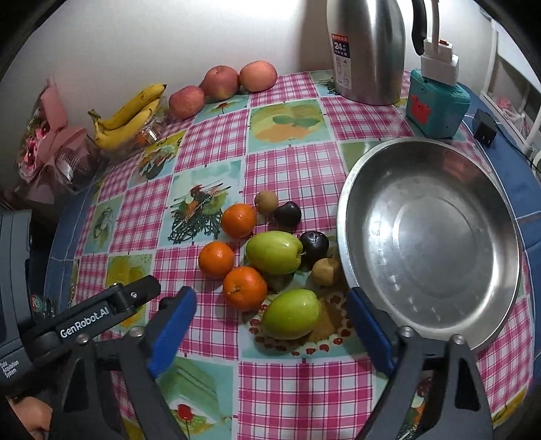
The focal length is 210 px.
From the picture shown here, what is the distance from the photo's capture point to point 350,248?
16.1cm

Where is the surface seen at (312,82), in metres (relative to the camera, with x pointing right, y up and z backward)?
(0.087, 0.302, -0.330)

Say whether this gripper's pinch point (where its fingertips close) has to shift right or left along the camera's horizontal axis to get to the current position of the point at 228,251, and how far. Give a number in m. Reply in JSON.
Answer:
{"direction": "left", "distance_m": 0.040}

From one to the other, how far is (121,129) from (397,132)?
0.53m

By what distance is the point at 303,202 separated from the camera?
0.22 metres

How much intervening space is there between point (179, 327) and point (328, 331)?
0.13 meters

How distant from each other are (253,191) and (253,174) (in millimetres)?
27

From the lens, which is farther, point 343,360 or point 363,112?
point 363,112

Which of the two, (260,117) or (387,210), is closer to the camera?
(387,210)

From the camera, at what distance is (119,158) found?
1.254 ft

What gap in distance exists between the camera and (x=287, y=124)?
0.28 metres

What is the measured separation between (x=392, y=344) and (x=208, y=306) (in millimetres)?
183

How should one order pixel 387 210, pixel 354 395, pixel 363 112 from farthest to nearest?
pixel 363 112, pixel 387 210, pixel 354 395

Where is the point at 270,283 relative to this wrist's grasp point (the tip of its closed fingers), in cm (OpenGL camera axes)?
(0.0, -1.2, -6.7)

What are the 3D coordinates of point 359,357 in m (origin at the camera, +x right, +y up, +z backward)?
(0.080, -0.110, -0.147)

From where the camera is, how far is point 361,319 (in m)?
0.09

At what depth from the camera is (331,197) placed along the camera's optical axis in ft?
0.71

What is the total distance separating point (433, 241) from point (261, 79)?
15.19 inches

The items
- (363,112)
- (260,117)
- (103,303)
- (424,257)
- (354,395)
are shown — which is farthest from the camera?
(260,117)

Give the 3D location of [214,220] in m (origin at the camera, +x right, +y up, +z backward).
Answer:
(-0.066, 0.015, -0.243)

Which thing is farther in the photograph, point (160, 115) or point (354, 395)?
point (160, 115)

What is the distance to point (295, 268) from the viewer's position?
175mm

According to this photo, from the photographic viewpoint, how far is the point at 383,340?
0.216 feet

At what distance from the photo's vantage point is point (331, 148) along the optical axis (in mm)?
244

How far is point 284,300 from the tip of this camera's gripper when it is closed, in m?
0.03

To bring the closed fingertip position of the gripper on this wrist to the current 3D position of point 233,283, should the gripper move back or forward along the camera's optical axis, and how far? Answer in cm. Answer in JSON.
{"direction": "forward", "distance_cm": 4.1}

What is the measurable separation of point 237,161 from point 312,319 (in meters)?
0.22
